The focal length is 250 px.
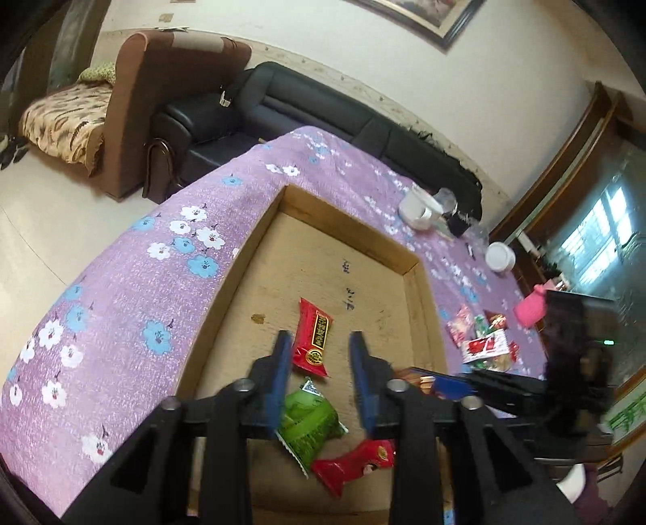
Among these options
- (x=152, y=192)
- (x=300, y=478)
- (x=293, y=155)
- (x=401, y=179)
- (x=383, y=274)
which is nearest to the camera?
(x=300, y=478)

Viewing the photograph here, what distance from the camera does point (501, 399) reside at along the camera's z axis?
0.131 metres

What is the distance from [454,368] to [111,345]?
13.86 inches

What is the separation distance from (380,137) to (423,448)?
155.3 cm

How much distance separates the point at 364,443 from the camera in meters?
0.144

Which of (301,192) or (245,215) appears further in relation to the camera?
(301,192)

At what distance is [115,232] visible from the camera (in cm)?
89.3

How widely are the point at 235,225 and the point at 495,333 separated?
0.366m

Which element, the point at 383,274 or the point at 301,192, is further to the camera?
the point at 383,274

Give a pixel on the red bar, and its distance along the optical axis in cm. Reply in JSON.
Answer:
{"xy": [313, 337], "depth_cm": 18.0}

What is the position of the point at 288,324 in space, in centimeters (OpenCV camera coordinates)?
(-2.6, 4.2, 19.8)

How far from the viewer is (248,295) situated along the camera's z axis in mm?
197

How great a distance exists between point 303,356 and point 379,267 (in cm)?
18.8

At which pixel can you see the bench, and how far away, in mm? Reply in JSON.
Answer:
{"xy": [121, 307], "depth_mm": 129}

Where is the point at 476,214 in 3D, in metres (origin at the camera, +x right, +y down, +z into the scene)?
(1.103, -0.417, 1.475)

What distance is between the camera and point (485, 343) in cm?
28.4

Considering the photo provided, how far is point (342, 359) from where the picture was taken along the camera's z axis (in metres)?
0.201

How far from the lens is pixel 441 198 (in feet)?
3.745

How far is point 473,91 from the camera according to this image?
3.703ft
